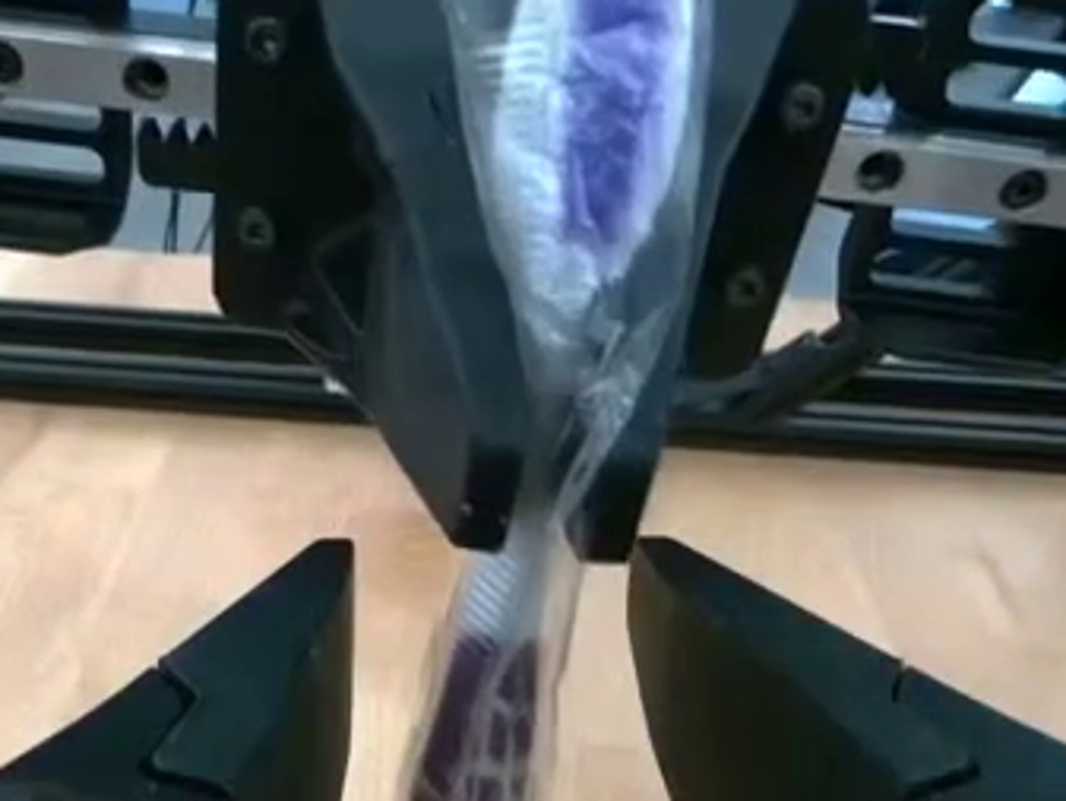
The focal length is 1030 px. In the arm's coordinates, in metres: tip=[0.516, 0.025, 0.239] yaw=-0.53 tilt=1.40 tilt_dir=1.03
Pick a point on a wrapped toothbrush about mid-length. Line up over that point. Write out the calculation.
Wrapped toothbrush about mid-length: pixel (533, 504)
Where the gripper would land: (489, 572)
Offset right in the image: about 0.000 m
Offset up in the image: about -0.017 m, after correcting for the viewing angle (in raw pixels, the point is above the landing spot)
Image right, in the arm's axes = (cos(yaw), sin(yaw)) = (cos(-0.53), sin(-0.53)) = (0.863, -0.506)
Image up, in the arm's axes = (-sin(yaw), cos(yaw)) = (0.506, 0.863)
Move = offset right * image right + offset up * image up = 0.000 * (0.863, -0.506) + (-0.017) * (0.506, 0.863) = (-0.009, -0.015) m
Target = tip + move = (0.516, 0.025) + (-0.009, -0.015) = (0.507, 0.010) m
Length of the move = sqrt((-0.009)^2 + (-0.015)^2) = 0.017 m
Lined up before the move (within 0.02 m)? 0.017 < 0.02, so yes
